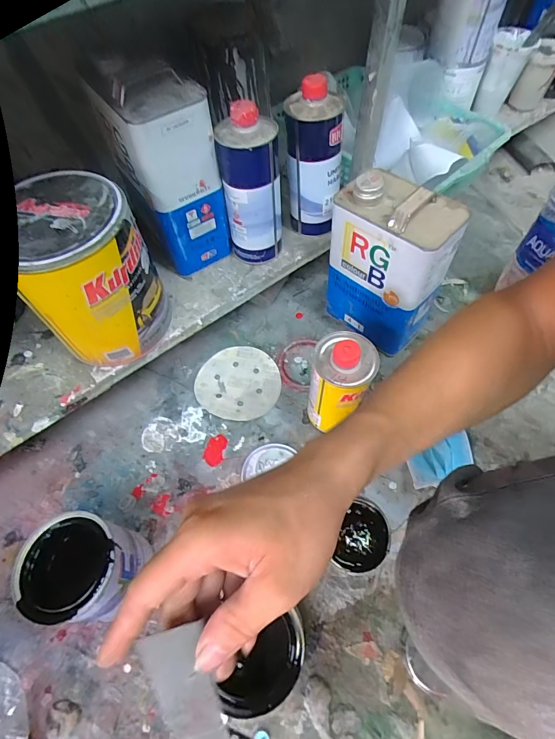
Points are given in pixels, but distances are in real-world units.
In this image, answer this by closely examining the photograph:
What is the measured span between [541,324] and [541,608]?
0.203 metres

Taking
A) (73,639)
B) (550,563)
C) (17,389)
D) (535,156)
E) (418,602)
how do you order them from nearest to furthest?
1. (550,563)
2. (418,602)
3. (73,639)
4. (17,389)
5. (535,156)

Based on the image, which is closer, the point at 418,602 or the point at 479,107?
the point at 418,602

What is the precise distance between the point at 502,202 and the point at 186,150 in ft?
2.528

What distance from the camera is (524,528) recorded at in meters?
0.185

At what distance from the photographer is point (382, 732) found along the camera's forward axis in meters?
0.436

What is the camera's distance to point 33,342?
0.585 m

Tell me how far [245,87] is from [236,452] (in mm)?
531

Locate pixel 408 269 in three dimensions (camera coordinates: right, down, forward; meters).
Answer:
(0.178, -0.136, 0.529)

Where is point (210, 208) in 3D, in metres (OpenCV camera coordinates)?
(-0.097, -0.235, 0.566)

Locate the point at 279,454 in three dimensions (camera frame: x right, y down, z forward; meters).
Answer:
(0.002, 0.131, 0.596)

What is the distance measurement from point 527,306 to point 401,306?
297 millimetres

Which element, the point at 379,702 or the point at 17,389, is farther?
the point at 17,389

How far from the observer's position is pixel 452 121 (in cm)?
69.8

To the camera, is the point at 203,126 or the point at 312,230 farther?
the point at 312,230

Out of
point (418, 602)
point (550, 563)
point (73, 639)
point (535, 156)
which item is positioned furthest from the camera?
point (535, 156)

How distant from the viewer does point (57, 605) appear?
402mm

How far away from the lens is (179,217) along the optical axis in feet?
1.796

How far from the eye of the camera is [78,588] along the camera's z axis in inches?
16.27

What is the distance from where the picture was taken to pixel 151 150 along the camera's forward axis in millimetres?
460

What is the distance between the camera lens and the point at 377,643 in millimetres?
478

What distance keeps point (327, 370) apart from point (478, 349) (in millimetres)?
233

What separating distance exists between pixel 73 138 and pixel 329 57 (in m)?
0.478
